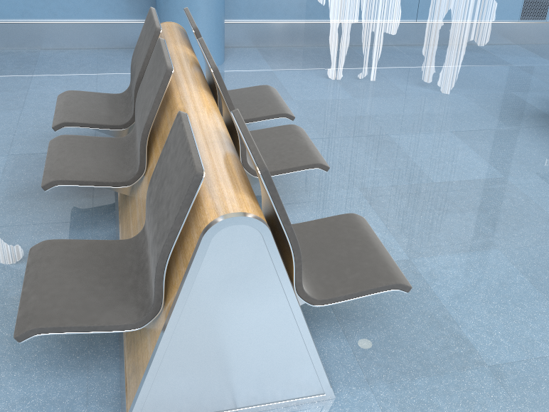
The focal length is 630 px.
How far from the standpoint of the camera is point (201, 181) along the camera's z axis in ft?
5.97

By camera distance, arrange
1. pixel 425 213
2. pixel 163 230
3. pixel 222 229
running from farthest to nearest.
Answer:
pixel 425 213
pixel 163 230
pixel 222 229

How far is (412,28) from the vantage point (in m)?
6.46

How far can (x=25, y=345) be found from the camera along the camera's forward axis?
8.07ft

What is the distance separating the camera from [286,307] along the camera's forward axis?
2012 millimetres

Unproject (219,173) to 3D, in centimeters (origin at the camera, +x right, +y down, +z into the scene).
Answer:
(-18, -10, 203)

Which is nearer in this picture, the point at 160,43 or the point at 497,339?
the point at 497,339

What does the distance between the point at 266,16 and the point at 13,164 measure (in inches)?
125

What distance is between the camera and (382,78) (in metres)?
5.51

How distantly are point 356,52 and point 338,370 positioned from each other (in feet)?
14.5

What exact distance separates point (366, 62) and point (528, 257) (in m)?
2.74

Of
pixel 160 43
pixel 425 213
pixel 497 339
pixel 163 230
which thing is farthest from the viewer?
pixel 425 213

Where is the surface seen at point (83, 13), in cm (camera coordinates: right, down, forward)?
(-171, -173, 571)

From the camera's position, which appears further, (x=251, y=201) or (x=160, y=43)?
(x=160, y=43)

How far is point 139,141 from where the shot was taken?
2818 mm

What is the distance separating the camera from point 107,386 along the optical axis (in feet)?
7.52

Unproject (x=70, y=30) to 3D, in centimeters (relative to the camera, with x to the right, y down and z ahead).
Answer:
(-183, -158, 573)

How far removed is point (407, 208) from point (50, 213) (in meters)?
1.90

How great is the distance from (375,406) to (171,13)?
398 centimetres

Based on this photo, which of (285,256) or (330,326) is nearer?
(285,256)

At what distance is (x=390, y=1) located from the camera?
201 inches

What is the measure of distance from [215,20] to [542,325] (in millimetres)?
3790

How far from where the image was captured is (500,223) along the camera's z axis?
11.1 feet
